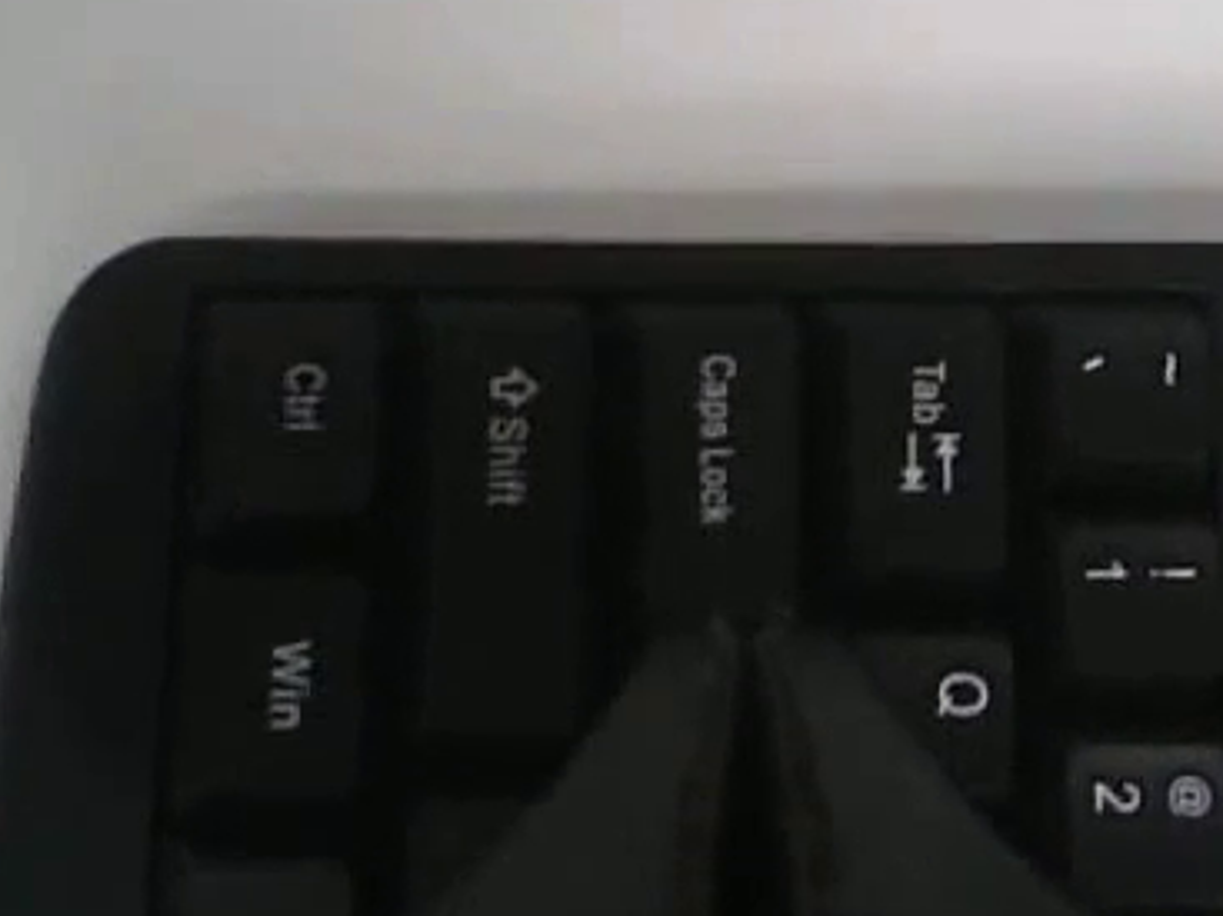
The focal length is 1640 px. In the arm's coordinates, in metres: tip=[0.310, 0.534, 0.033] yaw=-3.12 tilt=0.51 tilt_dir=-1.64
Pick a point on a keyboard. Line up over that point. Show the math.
Keyboard: pixel (1168, 527)
Spot straight below the gripper: (709, 769)
Gap right in the picture ≈ 0.041 m
Gap up in the picture ≈ 0.023 m
Picture right, in the arm's axes = (cos(yaw), sin(yaw)) = (cos(-3.12), sin(-3.12)) = (-1.000, -0.022)
Picture up, in the arm's axes = (-sin(yaw), cos(yaw)) = (0.022, -1.000)
Move = gap right × picture right + gap up × picture up = 0.041 × (-1.000, -0.022) + 0.023 × (0.022, -1.000) = (-0.040, -0.024) m
Target = tip + move = (0.310, 0.534) + (-0.040, -0.024) = (0.270, 0.510) m
Length of the move = √((-0.040)² + (-0.024)²) = 0.047 m
Lined up before the move (within 0.02 m)? 0.047 ≥ 0.02, so no
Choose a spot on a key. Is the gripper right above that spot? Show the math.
Key: pixel (508, 364)
Spot straight below the gripper: (709, 769)
Gap right in the picture ≈ -0.019 m
Gap up in the picture ≈ 0.036 m
Picture right, in the arm's axes = (cos(yaw), sin(yaw)) = (cos(-3.12), sin(-3.12)) = (-1.000, -0.022)
Picture up, in the arm's axes = (-sin(yaw), cos(yaw)) = (0.022, -1.000)
Move = gap right × picture right + gap up × picture up = -0.019 × (-1.000, -0.022) + 0.036 × (0.022, -1.000) = (0.020, -0.036) m
Target = tip + move = (0.310, 0.534) + (0.020, -0.036) = (0.330, 0.498) m
Length of the move = √(0.020² + (-0.036)²) = 0.041 m
Lined up (within 0.02 m)? 0.041 ≥ 0.02, so no
